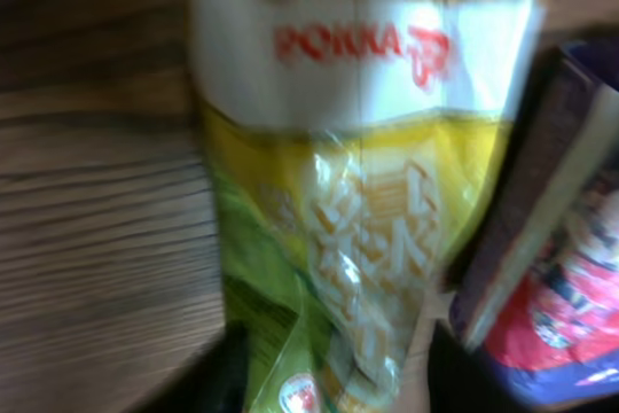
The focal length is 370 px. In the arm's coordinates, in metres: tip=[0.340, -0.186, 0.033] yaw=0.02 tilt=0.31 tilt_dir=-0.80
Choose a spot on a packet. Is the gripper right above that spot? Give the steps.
Packet: at (359, 91)
Going straight down, the gripper lands at: (328, 339)
Offset right in the picture: about 0.002 m
Offset up in the picture: about 0.067 m
Picture right, in the arm's axes = (cos(yaw), sin(yaw)) = (cos(0.02), sin(0.02)) = (1.000, 0.020)
Picture up, in the arm's axes = (-sin(yaw), cos(yaw)) = (-0.020, 1.000)
Move = offset right * picture right + offset up * picture up = 0.002 * (1.000, 0.020) + 0.067 * (-0.020, 1.000) = (0.001, 0.067) m
Goal = tip + move = (0.340, -0.186) + (0.001, 0.067) = (0.341, -0.119) m
Length of the move = sqrt(0.001^2 + 0.067^2) = 0.067 m
Lined up (within 0.02 m)? 0.067 >= 0.02, so no
